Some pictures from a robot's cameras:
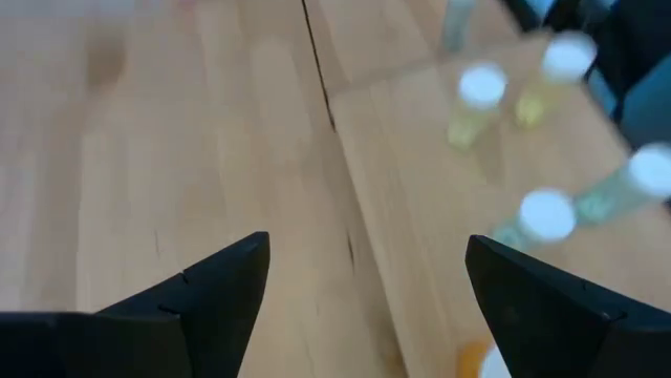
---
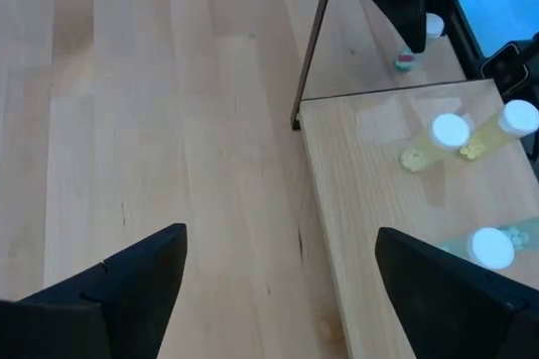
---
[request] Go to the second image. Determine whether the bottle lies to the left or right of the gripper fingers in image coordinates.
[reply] right
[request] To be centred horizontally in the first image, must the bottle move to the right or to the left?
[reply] left
